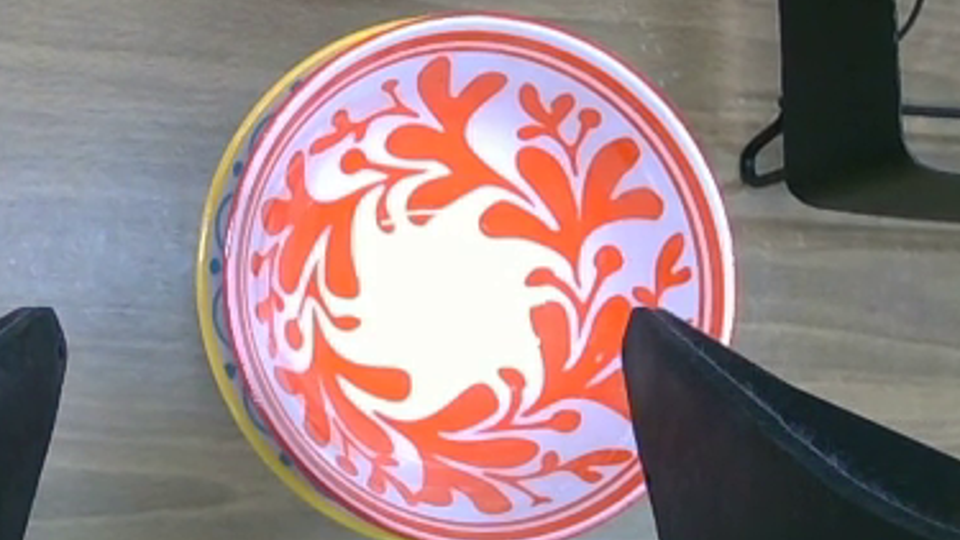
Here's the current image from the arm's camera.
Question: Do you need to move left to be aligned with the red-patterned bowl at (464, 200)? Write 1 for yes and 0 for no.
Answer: 0

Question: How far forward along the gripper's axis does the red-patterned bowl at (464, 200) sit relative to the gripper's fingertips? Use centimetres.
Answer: About 8.6 cm, forward only.

